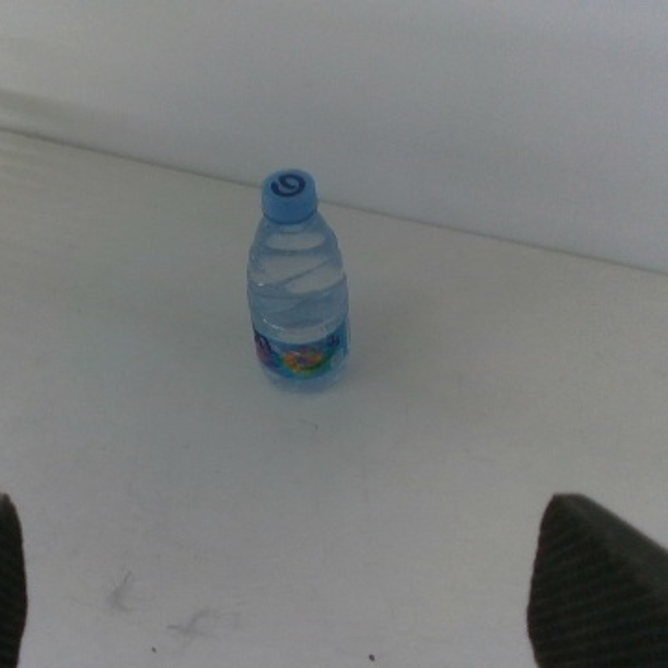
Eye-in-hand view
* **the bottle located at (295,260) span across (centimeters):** 6.0
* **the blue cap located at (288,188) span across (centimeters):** 3.0
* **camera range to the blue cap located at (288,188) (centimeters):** 46.7
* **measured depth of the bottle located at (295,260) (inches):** 19.3
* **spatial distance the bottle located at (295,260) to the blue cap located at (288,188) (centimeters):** 4.5
